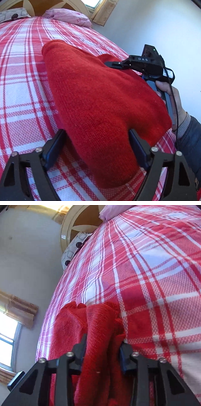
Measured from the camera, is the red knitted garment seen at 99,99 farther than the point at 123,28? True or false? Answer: False.
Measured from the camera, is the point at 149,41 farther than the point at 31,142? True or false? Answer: True.
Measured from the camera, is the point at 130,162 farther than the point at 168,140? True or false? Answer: False.
